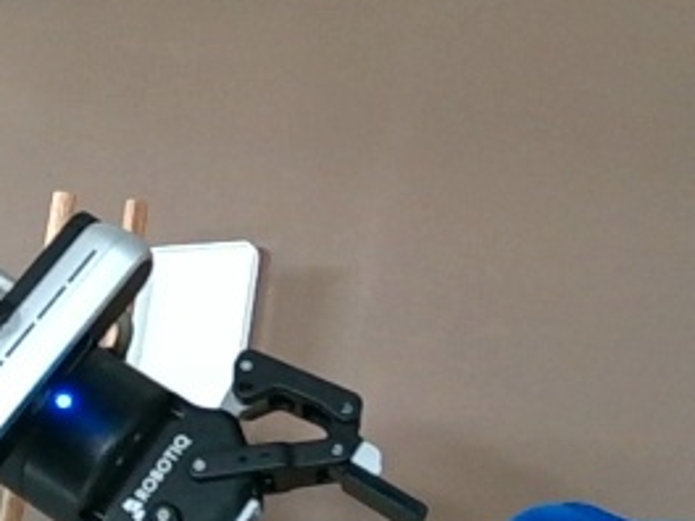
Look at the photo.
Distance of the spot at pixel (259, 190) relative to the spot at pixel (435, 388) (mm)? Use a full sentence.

The estimated distance from the spot at pixel (259, 190) to the spot at pixel (435, 388) is 222 mm.

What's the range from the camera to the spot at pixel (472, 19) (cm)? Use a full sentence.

The distance from the camera to the spot at pixel (472, 19) is 72.9 cm.

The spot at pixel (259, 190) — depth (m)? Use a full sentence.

From where the picture was taken, the spot at pixel (259, 190) is about 0.781 m away.

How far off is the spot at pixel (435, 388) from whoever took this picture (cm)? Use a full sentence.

From the lens, the spot at pixel (435, 388) is about 65.4 cm away.

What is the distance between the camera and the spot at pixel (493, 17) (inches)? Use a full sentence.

In camera coordinates, the spot at pixel (493, 17) has a depth of 28.4 in.

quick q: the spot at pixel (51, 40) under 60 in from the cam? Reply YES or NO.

YES.

